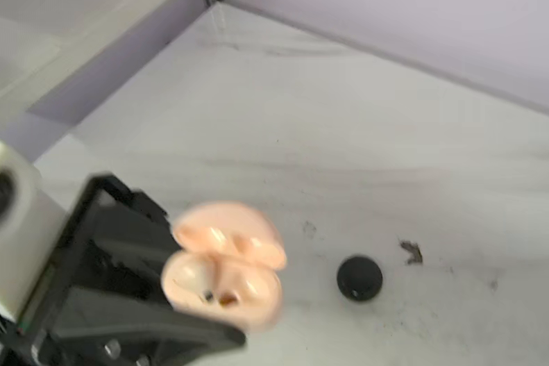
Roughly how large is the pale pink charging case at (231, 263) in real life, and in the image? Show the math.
Physical size ~ 4.0 cm
Endpoints: (180, 251), (277, 274)
Size in the image = sqrt((277 - 180)**2 + (274 - 251)**2) = 100 px
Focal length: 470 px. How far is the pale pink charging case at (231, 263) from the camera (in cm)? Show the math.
Depth = focal length * physical size / size in the image = 470 * 4.0 / 100 = 18.8 cm
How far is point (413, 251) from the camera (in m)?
0.537
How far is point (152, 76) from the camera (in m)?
0.795
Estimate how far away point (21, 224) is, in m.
0.181
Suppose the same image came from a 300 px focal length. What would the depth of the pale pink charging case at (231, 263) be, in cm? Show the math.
Depth = focal length * physical size / size in the image = 300 * 4.0 / 100 = 12.0 cm
